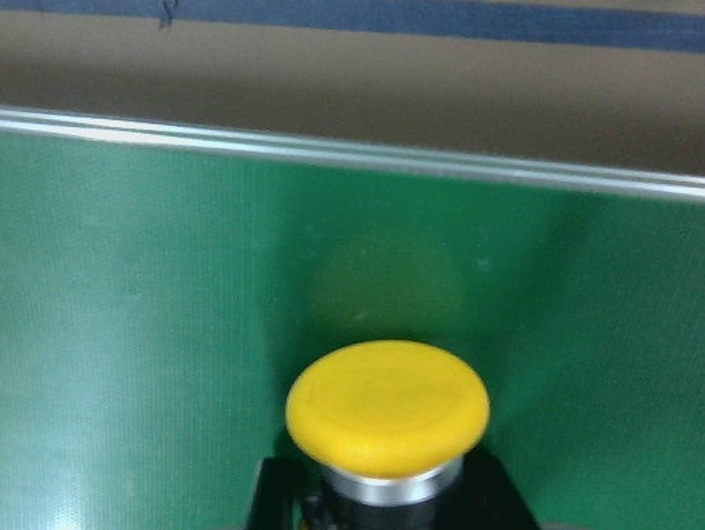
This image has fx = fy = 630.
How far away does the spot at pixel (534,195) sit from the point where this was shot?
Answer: Approx. 0.126 metres
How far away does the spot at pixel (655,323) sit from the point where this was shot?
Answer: Approx. 0.134 metres
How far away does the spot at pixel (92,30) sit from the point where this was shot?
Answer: Approx. 0.181 metres
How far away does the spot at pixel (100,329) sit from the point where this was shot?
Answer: Approx. 0.139 metres
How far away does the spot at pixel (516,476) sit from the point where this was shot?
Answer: Approx. 0.147 metres
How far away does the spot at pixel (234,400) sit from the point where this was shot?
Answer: Approx. 0.144 metres
